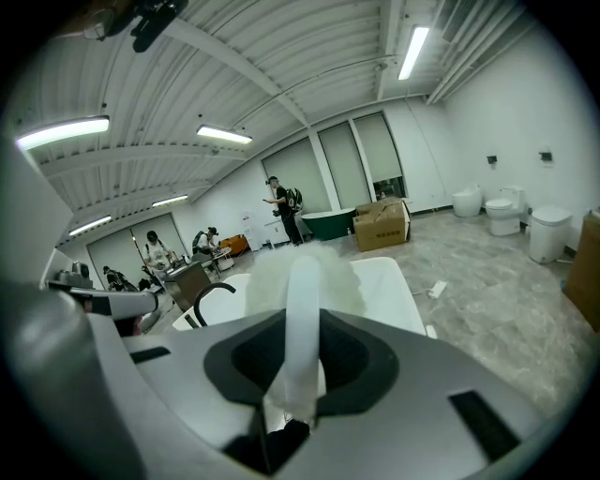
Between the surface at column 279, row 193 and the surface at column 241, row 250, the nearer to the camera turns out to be the surface at column 279, row 193.
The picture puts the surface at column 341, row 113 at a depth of 2.54 m.
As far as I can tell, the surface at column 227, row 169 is 3.71 m from the camera.
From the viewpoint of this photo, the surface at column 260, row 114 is 2.05 m away.
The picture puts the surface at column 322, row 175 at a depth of 3.20 m.
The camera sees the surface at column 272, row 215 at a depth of 3.98 m.
